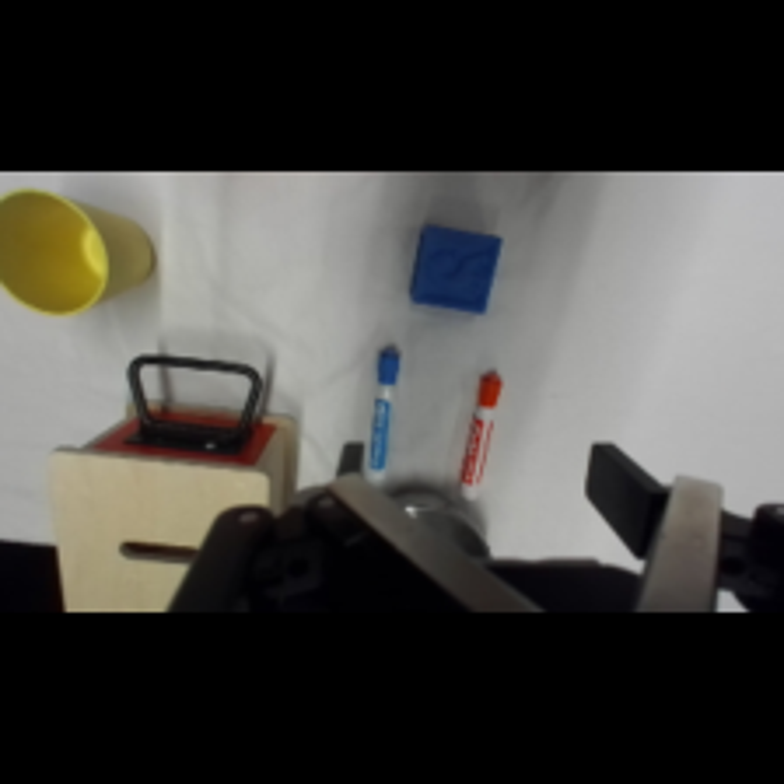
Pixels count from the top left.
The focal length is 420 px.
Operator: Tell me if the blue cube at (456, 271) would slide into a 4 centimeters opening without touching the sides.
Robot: nope
